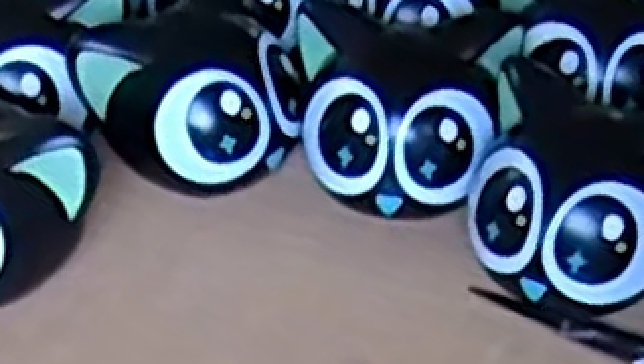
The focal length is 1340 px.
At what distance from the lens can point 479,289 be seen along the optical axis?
594 mm

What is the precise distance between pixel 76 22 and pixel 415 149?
0.577 feet

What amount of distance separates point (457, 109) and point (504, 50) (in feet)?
0.15

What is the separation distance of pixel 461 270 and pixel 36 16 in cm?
23.4

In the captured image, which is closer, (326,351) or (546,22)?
(326,351)

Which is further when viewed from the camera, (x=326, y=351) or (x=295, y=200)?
(x=295, y=200)

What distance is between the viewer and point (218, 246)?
2.046 ft

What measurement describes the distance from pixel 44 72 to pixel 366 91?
153mm

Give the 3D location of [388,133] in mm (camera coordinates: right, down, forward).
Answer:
(29, -21, 596)

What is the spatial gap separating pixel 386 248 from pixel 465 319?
5.8 cm

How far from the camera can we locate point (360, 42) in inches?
24.13

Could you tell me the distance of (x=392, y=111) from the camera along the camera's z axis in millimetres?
599

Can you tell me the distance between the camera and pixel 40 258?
573 mm

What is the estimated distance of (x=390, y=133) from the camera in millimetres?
599

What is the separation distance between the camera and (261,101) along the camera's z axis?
0.62 m

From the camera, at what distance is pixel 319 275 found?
612 mm

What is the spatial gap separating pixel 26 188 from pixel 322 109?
13.7 cm

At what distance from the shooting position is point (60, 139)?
556 millimetres

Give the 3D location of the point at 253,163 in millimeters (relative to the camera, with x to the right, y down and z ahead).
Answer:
(-31, -9, 619)

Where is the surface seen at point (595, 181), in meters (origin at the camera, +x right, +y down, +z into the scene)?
(0.111, 0.000, 0.542)
